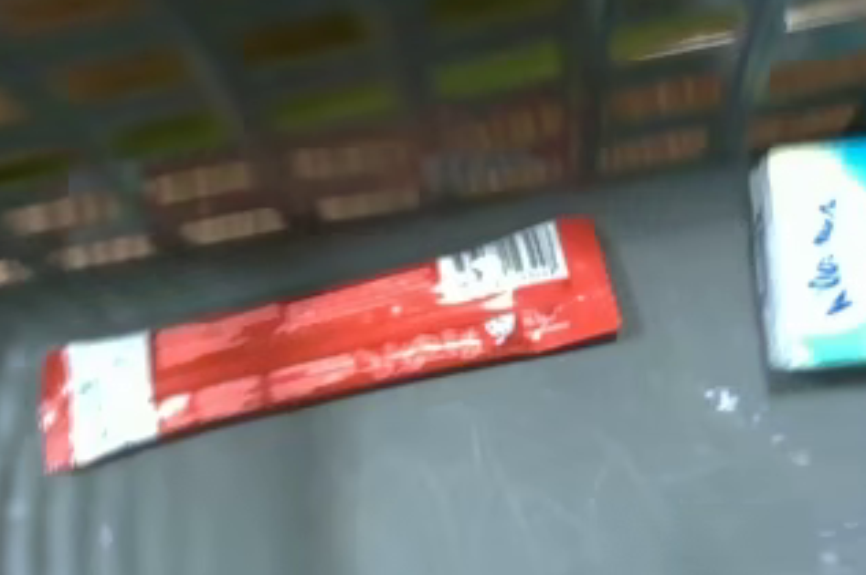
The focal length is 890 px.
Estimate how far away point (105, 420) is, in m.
0.241
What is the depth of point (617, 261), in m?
0.239
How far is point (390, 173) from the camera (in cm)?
21.4
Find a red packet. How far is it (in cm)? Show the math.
Location: (508, 302)
Opposite edges: (43, 413), (606, 272)
Span in pixels = √((606 − 43)² + (413 − 272)²) = 580 px
True span ≈ 15.8 cm
Distance from the camera = focal length × true span ÷ span in pixels = 890 × 15.8 ÷ 580 = 24.2 cm
